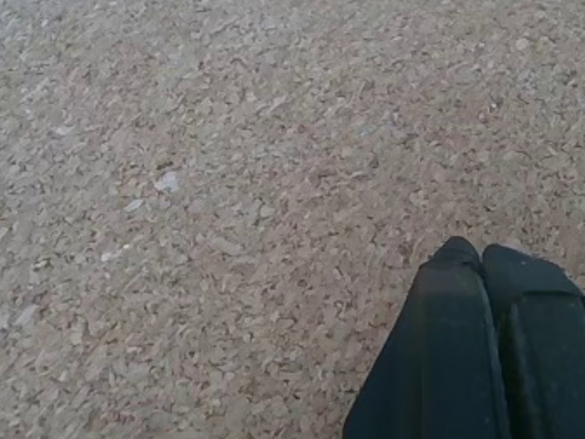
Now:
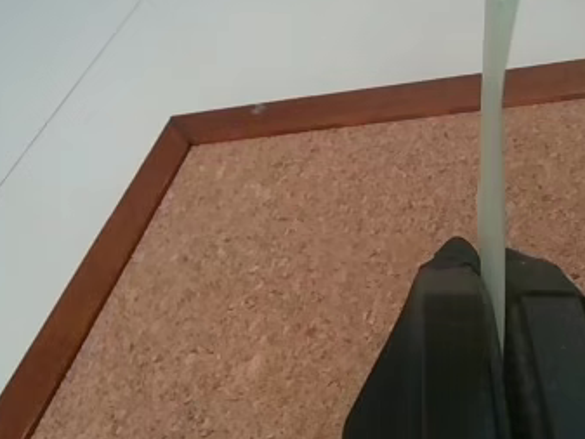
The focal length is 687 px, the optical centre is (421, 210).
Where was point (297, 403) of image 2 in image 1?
[310, 8]
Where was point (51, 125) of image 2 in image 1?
out of view
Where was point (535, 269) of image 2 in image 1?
on the gripper
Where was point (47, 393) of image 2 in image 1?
out of view
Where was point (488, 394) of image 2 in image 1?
on the gripper
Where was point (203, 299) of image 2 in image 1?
out of view
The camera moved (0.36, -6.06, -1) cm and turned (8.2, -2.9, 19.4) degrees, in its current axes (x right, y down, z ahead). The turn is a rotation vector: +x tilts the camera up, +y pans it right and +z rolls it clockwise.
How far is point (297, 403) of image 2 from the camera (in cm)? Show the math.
Same point in image 1: (310, 8)
Lens distortion: small
Corrected for the turn = (310, 8) rotated by (-8.2, 2.9, -19.4) degrees = (305, 151)
Parallax in y = 151 - 403 = -252 px
Pixels from centre = 151 - 210 = -59 px
Depth = (focal length · move down - pixels from centre · move ahead) / parallax = (687 · (-6.06) - (-59) · (-1)) / (-252) = (-4163.22 - 59) / (-252) = -4222.22 / (-252) = 16.8 cm
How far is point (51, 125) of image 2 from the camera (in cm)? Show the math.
Same point in image 1: out of view, so can't triangulate
Depth by eye ≈ 34.3 cm
